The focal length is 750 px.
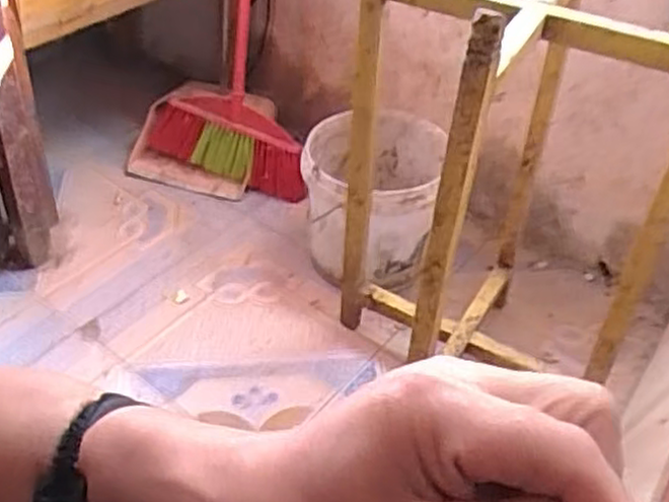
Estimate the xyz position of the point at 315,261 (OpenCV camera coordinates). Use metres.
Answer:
(-0.034, 0.017, 1.367)

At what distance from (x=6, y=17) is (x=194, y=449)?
103.2 centimetres

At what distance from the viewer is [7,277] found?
1.36 m

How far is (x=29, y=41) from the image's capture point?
1.28m

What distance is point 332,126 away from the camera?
141.6cm

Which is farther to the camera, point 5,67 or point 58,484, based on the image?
point 5,67

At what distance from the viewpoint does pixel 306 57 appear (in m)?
1.69

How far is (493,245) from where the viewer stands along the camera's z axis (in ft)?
4.81

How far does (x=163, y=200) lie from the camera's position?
1586 millimetres

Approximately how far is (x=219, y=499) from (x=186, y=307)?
1.11 meters

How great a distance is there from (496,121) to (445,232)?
71.2 cm

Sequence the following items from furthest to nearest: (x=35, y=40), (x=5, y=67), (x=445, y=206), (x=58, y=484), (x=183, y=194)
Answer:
1. (x=183, y=194)
2. (x=35, y=40)
3. (x=5, y=67)
4. (x=445, y=206)
5. (x=58, y=484)

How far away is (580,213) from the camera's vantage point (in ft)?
4.54

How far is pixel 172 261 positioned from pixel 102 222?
0.22m

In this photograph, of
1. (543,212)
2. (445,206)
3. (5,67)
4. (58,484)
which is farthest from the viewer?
(543,212)

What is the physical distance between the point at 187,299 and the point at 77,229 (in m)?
0.32

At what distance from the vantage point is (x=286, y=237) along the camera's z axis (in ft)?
4.86

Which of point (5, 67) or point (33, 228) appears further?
point (33, 228)

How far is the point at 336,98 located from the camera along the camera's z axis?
1713 millimetres

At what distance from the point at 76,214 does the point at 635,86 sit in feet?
3.54

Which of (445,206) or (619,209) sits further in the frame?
(619,209)

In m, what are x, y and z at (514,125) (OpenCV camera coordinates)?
(0.333, -0.235, 1.406)

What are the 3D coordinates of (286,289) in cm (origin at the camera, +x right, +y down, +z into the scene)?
(-8.6, 6.8, 134.2)
